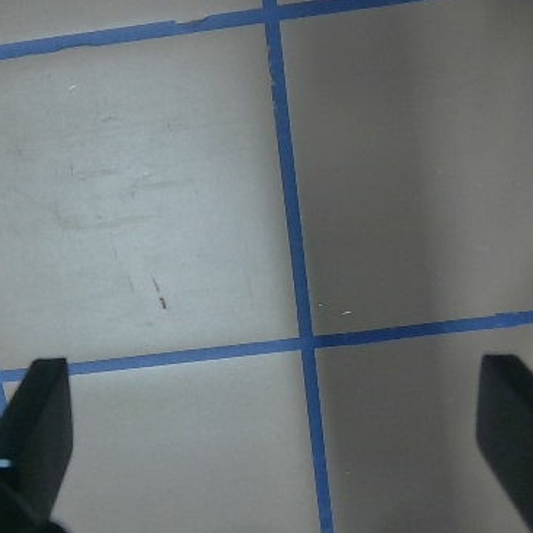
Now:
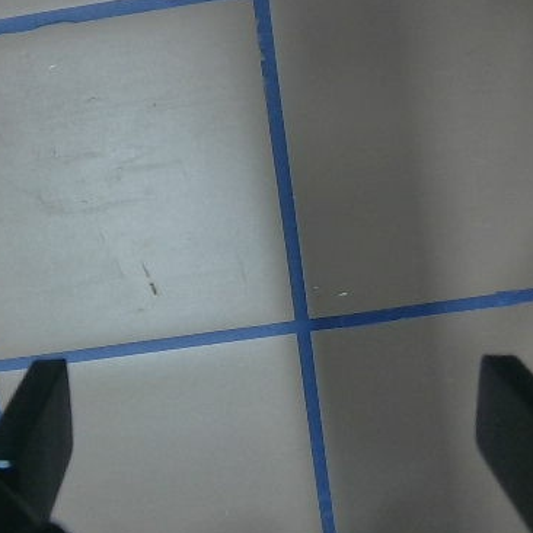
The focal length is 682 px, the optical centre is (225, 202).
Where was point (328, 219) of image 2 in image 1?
[333, 239]
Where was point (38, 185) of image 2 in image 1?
[55, 200]
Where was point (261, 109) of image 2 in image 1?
[271, 132]
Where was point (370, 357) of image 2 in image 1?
[372, 375]
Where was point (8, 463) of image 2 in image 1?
on the gripper
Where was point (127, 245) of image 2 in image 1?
[138, 260]
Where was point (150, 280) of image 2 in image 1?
[160, 294]
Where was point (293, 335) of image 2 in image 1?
[297, 352]
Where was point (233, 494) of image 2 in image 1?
[235, 509]
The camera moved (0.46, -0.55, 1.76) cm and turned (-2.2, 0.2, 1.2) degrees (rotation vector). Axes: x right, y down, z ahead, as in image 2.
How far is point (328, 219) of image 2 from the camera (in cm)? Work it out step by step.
Same point in image 1: (333, 239)
Lens distortion: small
Without the rotation = (333, 239) rotated by (2.2, -0.2, -1.2) degrees = (331, 211)
Disparity in y = 211 - 219 = -8 px, too small to triangulate
Depth ~ 46.9 cm
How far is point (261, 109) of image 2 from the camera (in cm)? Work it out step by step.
Same point in image 1: (271, 132)
Lens distortion: small
Without the rotation = (271, 132) rotated by (2.2, -0.2, -1.2) degrees = (267, 105)
Disparity in x = 267 - 261 = 6 px, too small to triangulate
Depth ~ 45.0 cm
